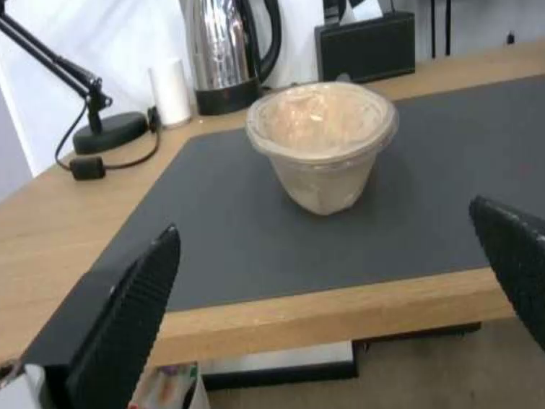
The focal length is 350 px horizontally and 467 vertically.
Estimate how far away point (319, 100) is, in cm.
44.0
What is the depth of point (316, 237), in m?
0.308
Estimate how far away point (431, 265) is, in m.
0.255
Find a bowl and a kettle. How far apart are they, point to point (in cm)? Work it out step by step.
Bowl: at (321, 133), depth ≈ 41.8 cm
Kettle: at (229, 69), depth ≈ 71.6 cm
Difference across the image ≈ 21.5 cm
Depth difference = 71.6 − 41.8 = 29.8 cm
Distance = √(difference across the image² + depth difference²) = √(21.5² + 29.8²) = 36.7 cm
